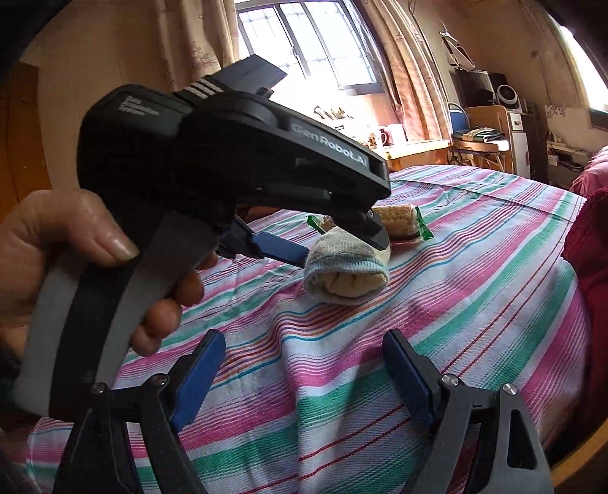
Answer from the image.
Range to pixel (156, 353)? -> Around 0.174 meters.
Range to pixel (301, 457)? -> Around 0.069 meters.
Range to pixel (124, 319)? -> Around 0.062 meters.
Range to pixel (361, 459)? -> Around 0.066 meters.
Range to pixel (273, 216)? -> Around 0.476 meters.
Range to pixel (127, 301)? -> Around 0.063 meters.
